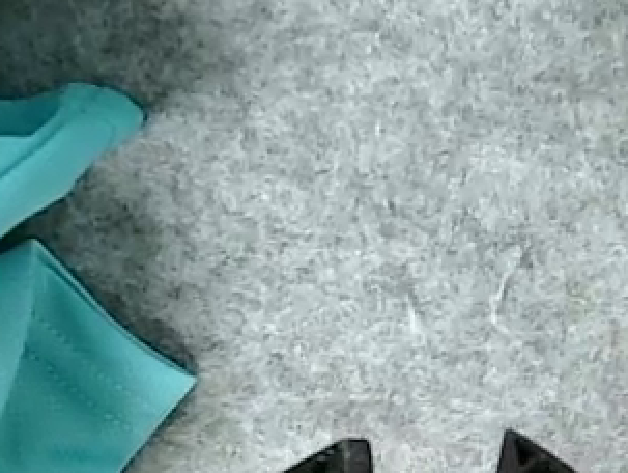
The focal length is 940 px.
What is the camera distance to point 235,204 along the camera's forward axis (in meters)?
0.206

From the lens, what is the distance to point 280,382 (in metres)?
0.214

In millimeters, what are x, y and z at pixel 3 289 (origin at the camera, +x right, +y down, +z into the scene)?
(-59, 10, 186)

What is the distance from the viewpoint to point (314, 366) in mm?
212

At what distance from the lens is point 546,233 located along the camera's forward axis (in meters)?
0.199

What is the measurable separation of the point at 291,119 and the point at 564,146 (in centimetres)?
5.7

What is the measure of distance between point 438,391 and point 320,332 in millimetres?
30

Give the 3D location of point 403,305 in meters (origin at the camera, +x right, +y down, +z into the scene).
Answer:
(0.020, 0.015, 0.206)

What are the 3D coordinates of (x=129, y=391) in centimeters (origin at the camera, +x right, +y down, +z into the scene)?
(-4.1, 3.4, 21.1)

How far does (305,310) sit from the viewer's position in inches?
8.23

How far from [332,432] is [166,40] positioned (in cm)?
9.2

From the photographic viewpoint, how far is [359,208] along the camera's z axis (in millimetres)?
202

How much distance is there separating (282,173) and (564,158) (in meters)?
0.060

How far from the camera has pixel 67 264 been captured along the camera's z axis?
0.213 metres

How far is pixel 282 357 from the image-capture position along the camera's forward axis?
21.2 cm

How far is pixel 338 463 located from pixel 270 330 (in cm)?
8.6

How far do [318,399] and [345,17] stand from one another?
0.273 ft

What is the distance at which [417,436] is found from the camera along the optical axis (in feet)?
0.699
